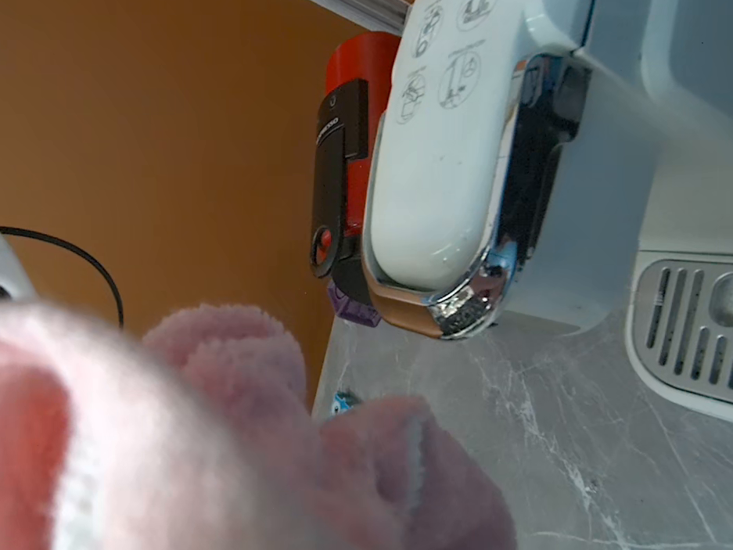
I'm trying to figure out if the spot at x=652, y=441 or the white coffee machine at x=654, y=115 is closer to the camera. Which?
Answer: white coffee machine at x=654, y=115
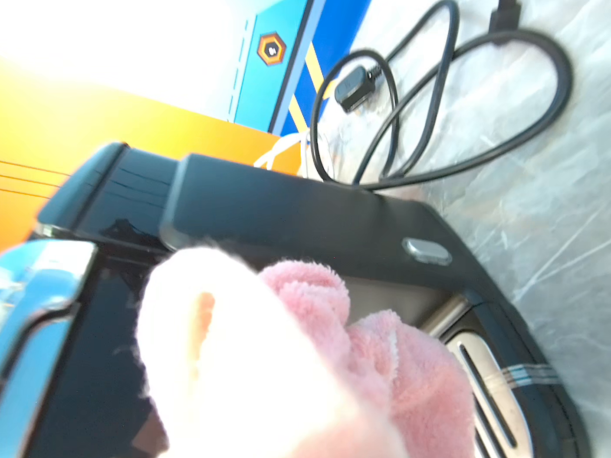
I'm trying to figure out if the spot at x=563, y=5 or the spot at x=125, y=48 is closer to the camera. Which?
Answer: spot at x=563, y=5
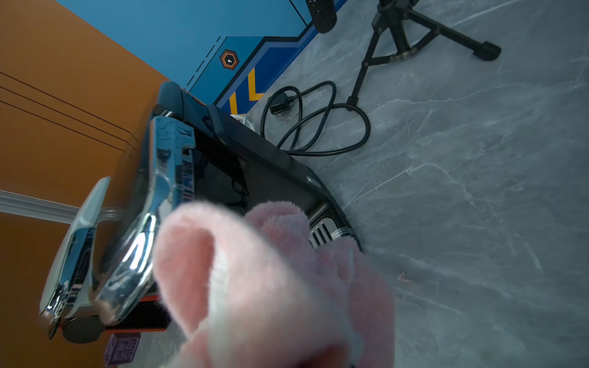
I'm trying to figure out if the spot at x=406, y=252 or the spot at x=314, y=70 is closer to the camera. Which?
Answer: spot at x=406, y=252
